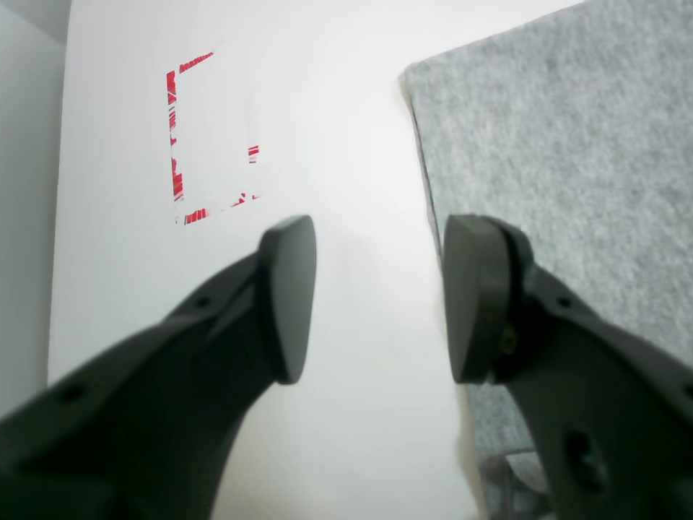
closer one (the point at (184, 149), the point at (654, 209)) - the point at (654, 209)
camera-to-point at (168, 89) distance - 0.38 meters
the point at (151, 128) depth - 0.37 meters
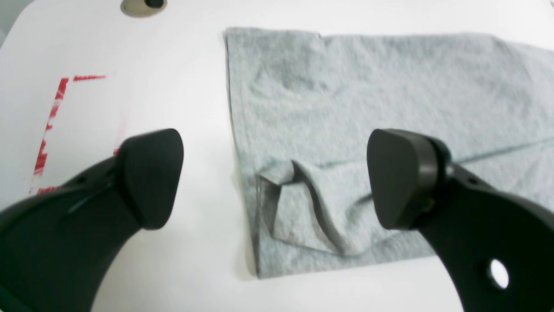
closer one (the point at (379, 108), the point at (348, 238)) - the point at (348, 238)
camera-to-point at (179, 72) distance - 0.30 meters
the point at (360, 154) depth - 0.25 meters
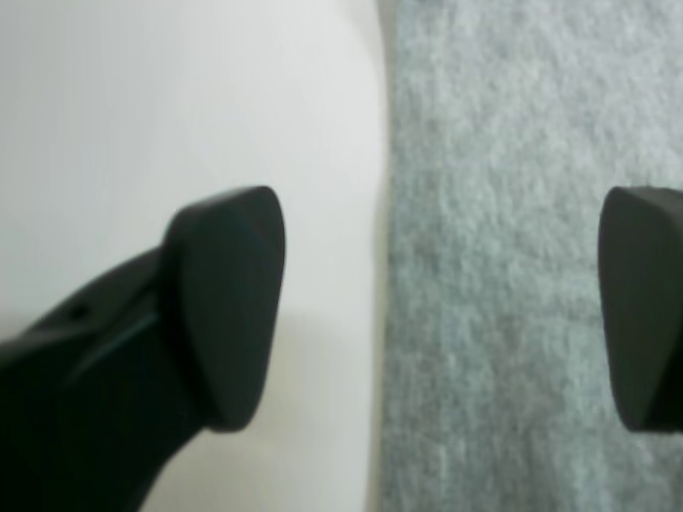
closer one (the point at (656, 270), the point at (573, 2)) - the point at (656, 270)
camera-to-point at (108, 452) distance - 0.08 meters
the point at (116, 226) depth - 0.21 meters
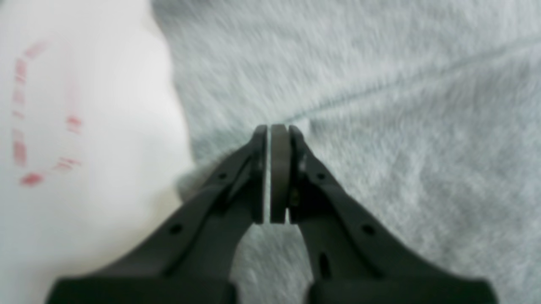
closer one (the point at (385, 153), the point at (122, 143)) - the point at (385, 153)
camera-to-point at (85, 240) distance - 0.16 meters
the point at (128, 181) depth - 0.16 meters
